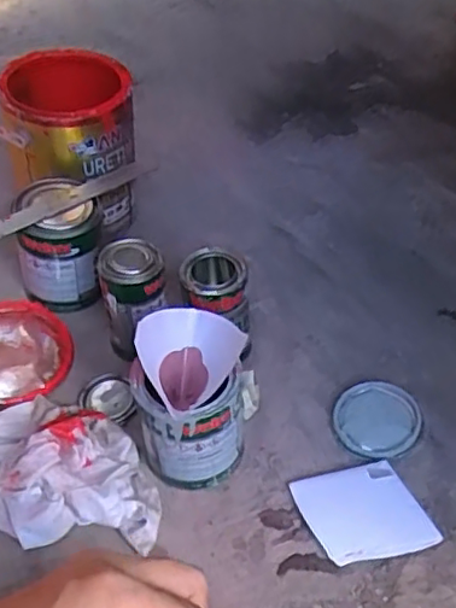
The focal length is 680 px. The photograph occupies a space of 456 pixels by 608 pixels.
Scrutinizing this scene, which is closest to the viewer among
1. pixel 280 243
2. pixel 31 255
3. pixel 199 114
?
pixel 31 255

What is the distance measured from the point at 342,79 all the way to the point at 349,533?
812 mm

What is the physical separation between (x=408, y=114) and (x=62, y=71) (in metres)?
0.573

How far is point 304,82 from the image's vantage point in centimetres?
117.4

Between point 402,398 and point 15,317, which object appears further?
point 15,317

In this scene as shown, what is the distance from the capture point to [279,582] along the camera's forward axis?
0.632 metres

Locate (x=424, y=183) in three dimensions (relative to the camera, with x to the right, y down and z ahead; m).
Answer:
(0.287, -0.175, 0.994)

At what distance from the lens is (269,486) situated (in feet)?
2.291

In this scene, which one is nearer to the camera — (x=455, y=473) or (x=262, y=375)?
(x=455, y=473)

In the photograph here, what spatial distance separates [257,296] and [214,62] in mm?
570

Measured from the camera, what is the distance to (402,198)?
97.1cm

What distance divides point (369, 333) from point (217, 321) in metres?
0.233

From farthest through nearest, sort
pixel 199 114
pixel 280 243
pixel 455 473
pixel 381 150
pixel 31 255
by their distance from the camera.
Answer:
pixel 199 114, pixel 381 150, pixel 280 243, pixel 31 255, pixel 455 473

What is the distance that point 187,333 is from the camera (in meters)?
0.660

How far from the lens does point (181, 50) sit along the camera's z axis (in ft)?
4.059

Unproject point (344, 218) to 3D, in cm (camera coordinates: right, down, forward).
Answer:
(16.5, -12.0, 96.2)

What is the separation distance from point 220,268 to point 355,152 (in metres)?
0.418

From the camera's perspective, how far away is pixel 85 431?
0.678m

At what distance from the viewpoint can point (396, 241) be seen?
91.2 cm

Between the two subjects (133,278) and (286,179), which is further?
(286,179)

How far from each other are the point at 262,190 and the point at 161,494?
50.6cm

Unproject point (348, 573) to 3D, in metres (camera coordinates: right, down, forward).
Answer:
(0.112, 0.251, 0.631)

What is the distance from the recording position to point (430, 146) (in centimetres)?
104.7
